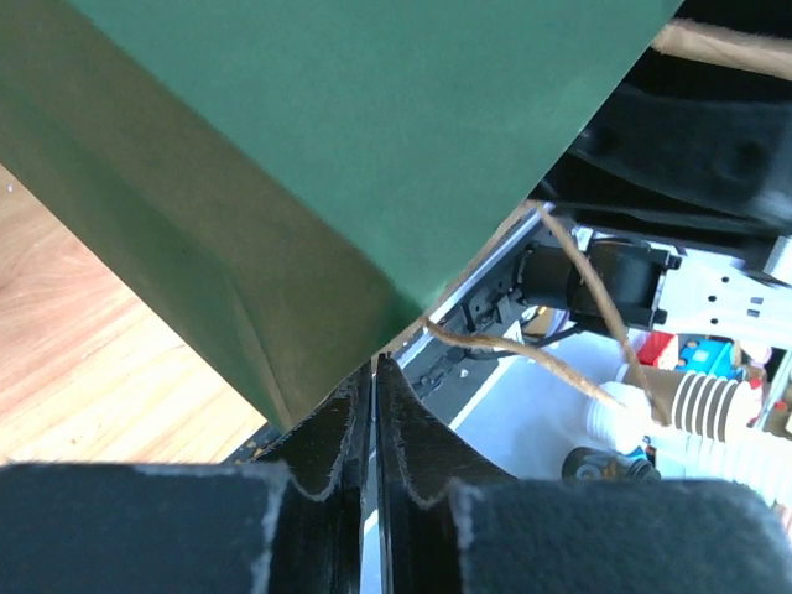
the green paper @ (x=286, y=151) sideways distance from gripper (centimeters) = left by 1.7
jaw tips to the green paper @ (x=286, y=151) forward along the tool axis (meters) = 0.009
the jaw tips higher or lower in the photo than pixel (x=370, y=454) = higher
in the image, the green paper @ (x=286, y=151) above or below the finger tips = above
